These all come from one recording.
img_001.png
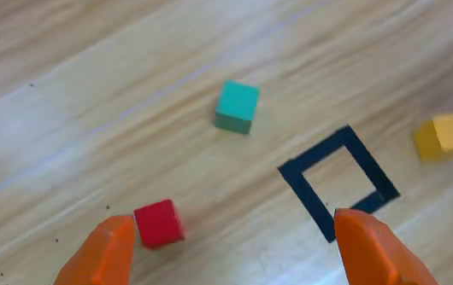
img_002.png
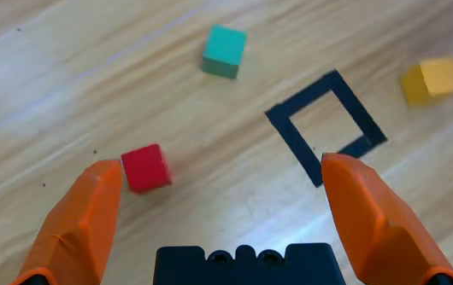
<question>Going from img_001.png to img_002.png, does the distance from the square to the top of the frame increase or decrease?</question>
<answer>decrease</answer>
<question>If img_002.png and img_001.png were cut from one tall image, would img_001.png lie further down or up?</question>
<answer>up</answer>
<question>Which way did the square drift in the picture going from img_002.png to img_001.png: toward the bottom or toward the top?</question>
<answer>toward the bottom</answer>
